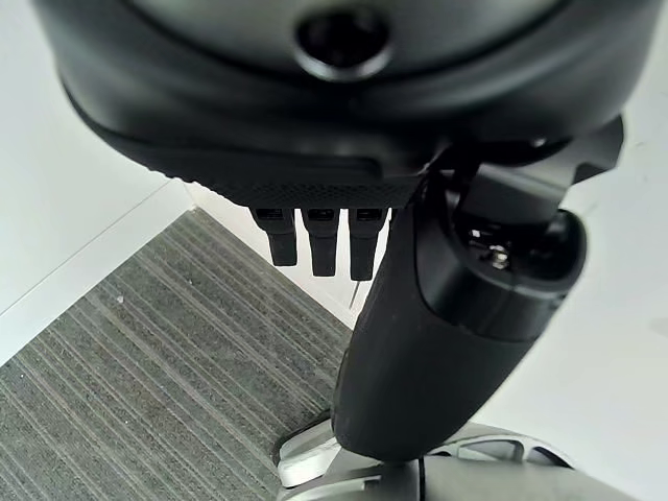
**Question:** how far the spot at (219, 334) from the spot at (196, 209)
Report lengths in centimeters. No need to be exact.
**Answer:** 27 centimeters

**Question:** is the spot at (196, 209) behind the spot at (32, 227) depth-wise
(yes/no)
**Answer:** Yes

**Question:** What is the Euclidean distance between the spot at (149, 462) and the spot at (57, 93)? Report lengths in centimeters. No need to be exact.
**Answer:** 53 centimeters

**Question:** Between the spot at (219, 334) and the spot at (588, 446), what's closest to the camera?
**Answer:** The spot at (588, 446)

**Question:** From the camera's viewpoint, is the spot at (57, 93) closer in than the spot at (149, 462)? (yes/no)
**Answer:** Yes

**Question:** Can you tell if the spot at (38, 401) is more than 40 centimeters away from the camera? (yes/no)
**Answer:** Yes

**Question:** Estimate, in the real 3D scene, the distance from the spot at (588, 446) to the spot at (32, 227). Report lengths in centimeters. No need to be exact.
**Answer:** 72 centimeters

